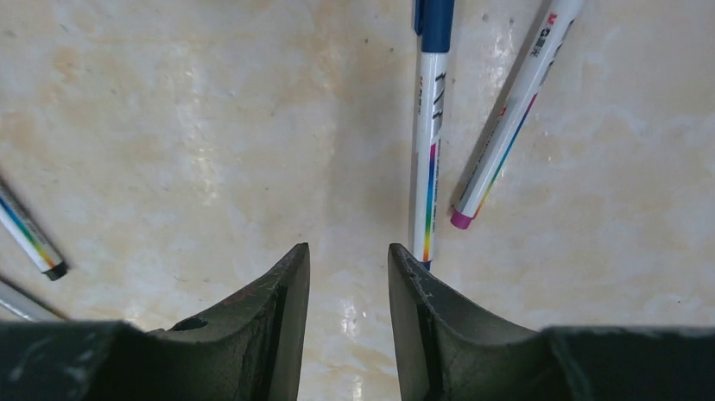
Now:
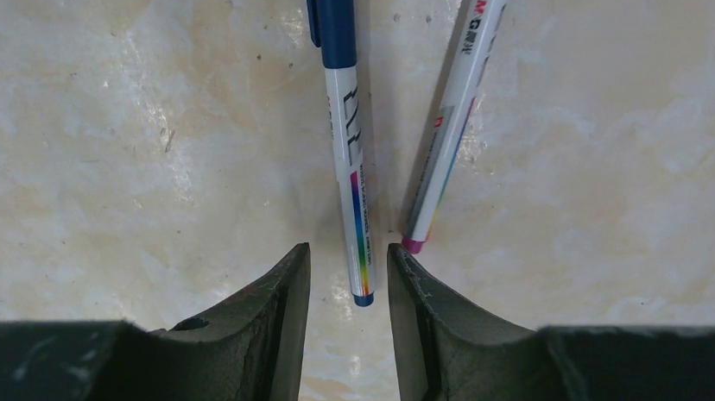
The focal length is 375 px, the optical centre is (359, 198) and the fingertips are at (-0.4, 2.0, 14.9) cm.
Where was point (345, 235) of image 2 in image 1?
[415, 203]
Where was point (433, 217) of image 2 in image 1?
[483, 197]
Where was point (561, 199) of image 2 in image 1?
[610, 190]
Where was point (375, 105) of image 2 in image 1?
[456, 90]
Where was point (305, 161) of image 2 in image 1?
[389, 133]
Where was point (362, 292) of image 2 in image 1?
[423, 258]
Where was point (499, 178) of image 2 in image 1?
[556, 165]
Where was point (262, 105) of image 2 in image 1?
[361, 82]
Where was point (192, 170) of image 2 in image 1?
[290, 133]
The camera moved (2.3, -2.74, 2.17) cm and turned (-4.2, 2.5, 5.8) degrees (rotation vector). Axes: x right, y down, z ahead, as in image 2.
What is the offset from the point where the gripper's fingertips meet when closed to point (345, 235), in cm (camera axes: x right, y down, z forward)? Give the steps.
Same point in image 1: (415, 203)
Lens distortion: small
Corrected for the turn = (415, 203) rotated by (4.2, -2.5, -5.8) degrees = (397, 171)
Shift in y = 171 - 235 = -64 px
Pixels from centre = 171 - 198 = -27 px
Depth = (focal length · move down - pixels from centre · move ahead) / shift = (375 · (-2.74) - (-27) · 2.17) / (-64) = (-1027.5 - (-58.59)) / (-64) = -968.91 / (-64) = 15.1 cm
Right of the camera = (x - centre x) · depth / focal length = (345 - 359) · 15.1 / 375 = -0.6 cm
Down from the camera = (y - centre y) · depth / focal length = (235 - 198) · 15.1 / 375 = 1.5 cm
Offset = (right, down, depth) - fingertips = (-0.6, 1.5, 15.1) - (-0.4, 2.0, 14.9) = (-0.2, -0.5, 0.2) cm
If I closed now, would that point be between the fingertips? maybe
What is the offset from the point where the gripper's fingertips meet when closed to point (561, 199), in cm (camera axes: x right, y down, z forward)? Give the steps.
Same point in image 1: (610, 190)
Lens distortion: small
Corrected for the turn = (610, 190) rotated by (4.2, -2.5, -5.8) degrees = (585, 139)
Shift in y = 139 - 199 = -60 px
Pixels from centre = 139 - 198 = -59 px
Depth = (focal length · move down - pixels from centre · move ahead) / shift = (375 · (-2.74) - (-59) · 2.17) / (-60) = (-1027.5 - (-128.03)) / (-60) = -899.47 / (-60) = 15.0 cm
Right of the camera = (x - centre x) · depth / focal length = (561 - 359) · 15.0 / 375 = 8.1 cm
Down from the camera = (y - centre y) · depth / focal length = (199 - 198) · 15.0 / 375 = 0.0 cm
Offset = (right, down, depth) - fingertips = (8.1, 0.0, 15.0) - (-0.4, 2.0, 14.9) = (8.5, -2.0, 0.1) cm
If I closed now, would that point be between the fingertips? no
